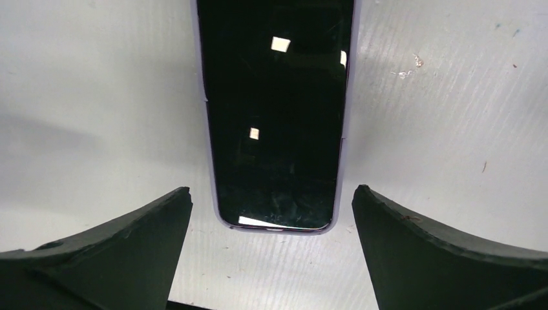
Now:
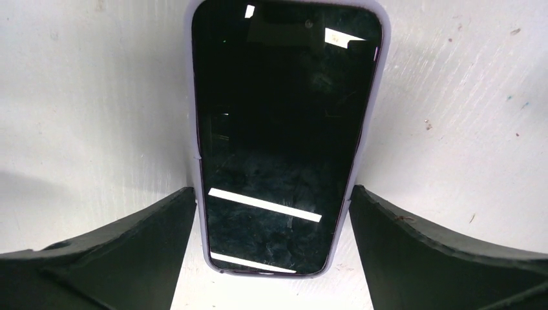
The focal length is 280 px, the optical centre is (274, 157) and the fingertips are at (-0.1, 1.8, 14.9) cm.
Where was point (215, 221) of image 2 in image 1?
[224, 170]
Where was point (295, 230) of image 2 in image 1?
[297, 175]
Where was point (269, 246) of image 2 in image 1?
[274, 196]
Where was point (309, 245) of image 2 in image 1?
[313, 194]
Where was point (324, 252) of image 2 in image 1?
[330, 203]
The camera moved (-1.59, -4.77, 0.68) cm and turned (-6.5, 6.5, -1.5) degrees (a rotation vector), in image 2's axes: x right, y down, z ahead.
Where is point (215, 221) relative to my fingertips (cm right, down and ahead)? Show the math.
Same point in image 1: (224, 170)
Lens distortion: small
Without the rotation = (224, 170) rotated by (6.5, -6.5, 1.5) degrees = (190, 136)
Parallax in y = 136 − 221 = -85 px
Pixels from centre = 136 − 157 = -21 px
Depth = (focal length × move down − pixels from centre × move ahead) ÷ parallax = (280 × (-4.77) − (-21) × 0.68) ÷ (-85) = (-1335.6 − (-14.28)) ÷ (-85) = -1321.32 ÷ (-85) = 15.5 cm
Right of the camera = (x − centre x) × depth ÷ focal length = (215 − 274) × 15.5 ÷ 280 = -3.3 cm
Down from the camera = (y − centre y) × depth ÷ focal length = (221 − 157) × 15.5 ÷ 280 = 3.5 cm
Offset = (right, down, depth) − fingertips = (-3.3, 3.5, 15.5) − (-0.1, 1.8, 14.9) = (-3.2, 1.7, 0.6) cm
Between the fingers? maybe
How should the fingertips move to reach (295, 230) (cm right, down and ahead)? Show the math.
Same point in image 1: (297, 175)
Lens distortion: small
Without the rotation = (297, 175) rotated by (6.5, -6.5, 1.5) degrees = (265, 143)
Parallax in y = 143 − 230 = -87 px
Pixels from centre = 143 − 157 = -14 px
Depth = (focal length × move down − pixels from centre × move ahead) ÷ parallax = (280 × (-4.77) − (-14) × 0.68) ÷ (-87) = (-1335.6 − (-9.52)) ÷ (-87) = -1326.08 ÷ (-87) = 15.2 cm
Right of the camera = (x − centre x) × depth ÷ focal length = (295 − 274) × 15.2 ÷ 280 = 1.1 cm
Down from the camera = (y − centre y) × depth ÷ focal length = (230 − 157) × 15.2 ÷ 280 = 4.0 cm
Offset = (right, down, depth) − fingertips = (1.1, 4.0, 15.2) − (-0.1, 1.8, 14.9) = (1.2, 2.2, 0.3) cm
Between the fingers? maybe
